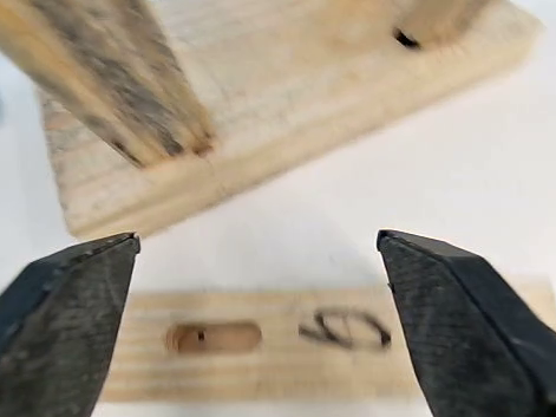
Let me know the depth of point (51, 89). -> 104 mm
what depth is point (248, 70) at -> 182 mm
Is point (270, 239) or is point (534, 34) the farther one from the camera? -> point (534, 34)
